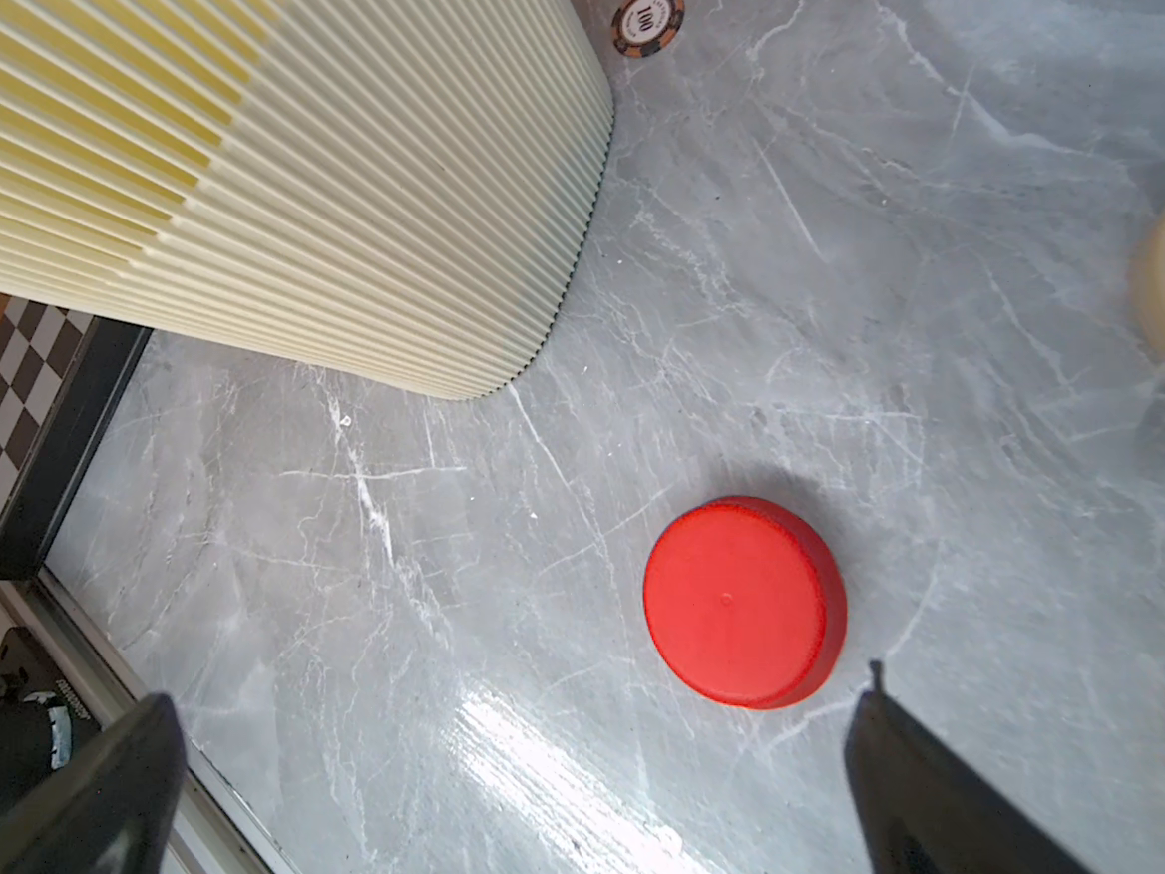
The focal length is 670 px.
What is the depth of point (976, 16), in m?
0.277
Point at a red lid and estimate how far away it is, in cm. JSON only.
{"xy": [744, 596], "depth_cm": 23.7}
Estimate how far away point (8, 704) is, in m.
0.435
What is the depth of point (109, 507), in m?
0.497
